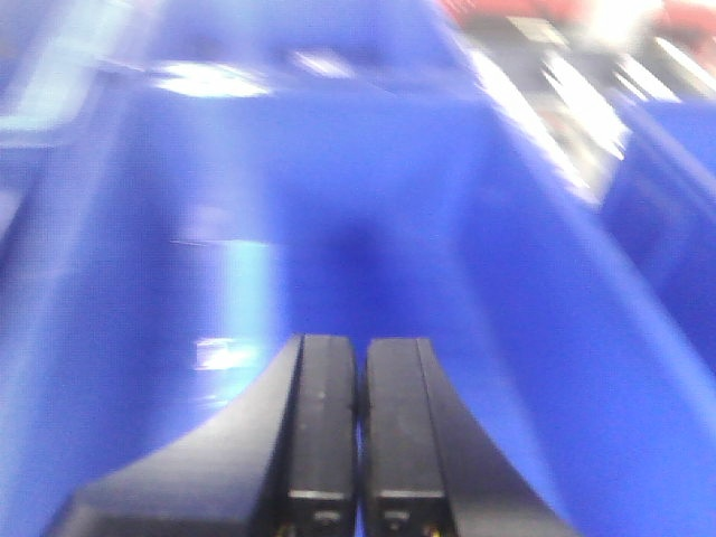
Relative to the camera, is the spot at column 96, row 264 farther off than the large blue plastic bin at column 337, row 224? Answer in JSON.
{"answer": false}

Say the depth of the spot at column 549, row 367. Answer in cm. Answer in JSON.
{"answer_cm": 41.2}

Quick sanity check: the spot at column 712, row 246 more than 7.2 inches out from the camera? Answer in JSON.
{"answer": true}

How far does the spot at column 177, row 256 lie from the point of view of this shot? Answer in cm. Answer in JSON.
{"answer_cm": 55.3}

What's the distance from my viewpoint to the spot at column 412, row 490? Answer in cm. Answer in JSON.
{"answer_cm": 7.4}

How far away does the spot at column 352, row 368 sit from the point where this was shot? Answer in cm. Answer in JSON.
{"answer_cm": 11.1}

